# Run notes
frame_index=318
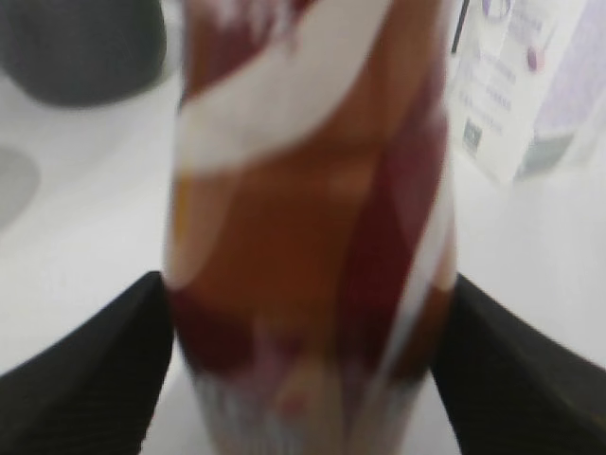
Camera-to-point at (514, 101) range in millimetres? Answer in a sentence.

The distance between the camera and the point at (514, 101) comes out to 192mm.

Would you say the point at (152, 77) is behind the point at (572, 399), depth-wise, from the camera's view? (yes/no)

Yes

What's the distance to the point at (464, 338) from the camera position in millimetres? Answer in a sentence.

The camera sees the point at (464, 338) at a depth of 97mm.

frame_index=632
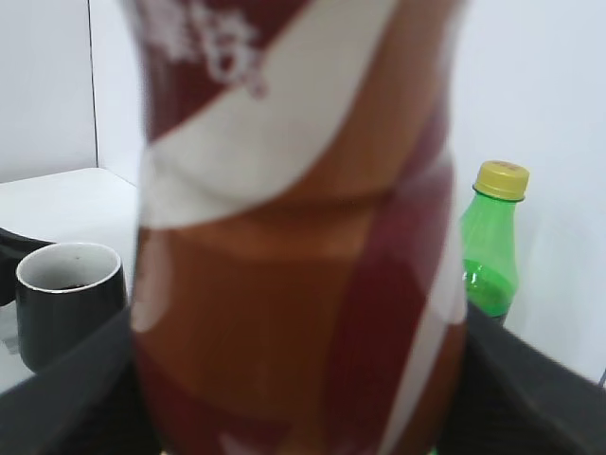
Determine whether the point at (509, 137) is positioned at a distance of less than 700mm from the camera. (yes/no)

Yes

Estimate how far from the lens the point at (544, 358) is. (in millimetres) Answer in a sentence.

The estimated depth of the point at (544, 358) from the camera is 79mm.

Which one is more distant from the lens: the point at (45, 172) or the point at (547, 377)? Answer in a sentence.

Between the point at (547, 377) and the point at (45, 172), the one that lies farther from the camera is the point at (45, 172).

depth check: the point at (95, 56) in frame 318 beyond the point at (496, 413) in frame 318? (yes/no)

Yes

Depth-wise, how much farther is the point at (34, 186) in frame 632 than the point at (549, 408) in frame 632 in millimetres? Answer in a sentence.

Depth-wise, the point at (34, 186) in frame 632 exceeds the point at (549, 408) in frame 632 by 627mm.

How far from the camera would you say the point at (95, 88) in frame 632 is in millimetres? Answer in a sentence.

Along the camera's viewing axis, the point at (95, 88) in frame 632 is 736mm out.

